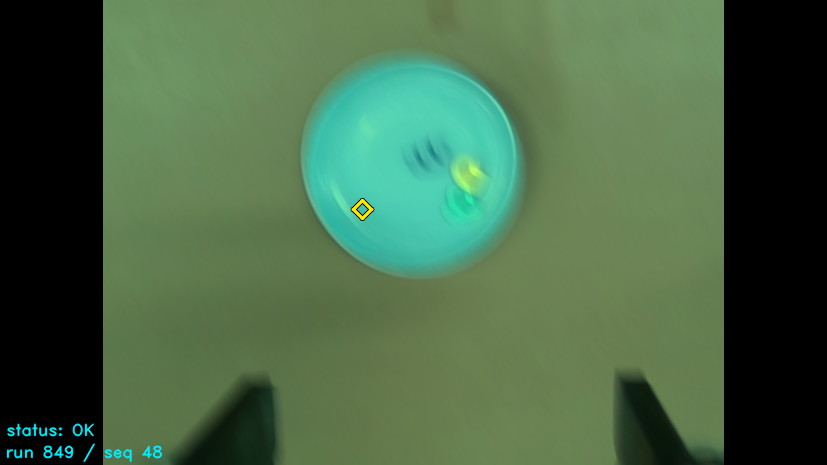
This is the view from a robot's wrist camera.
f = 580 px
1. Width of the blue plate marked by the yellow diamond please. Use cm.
~19.9 centimeters.
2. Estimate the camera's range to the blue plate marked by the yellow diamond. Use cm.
~55.5 centimeters.
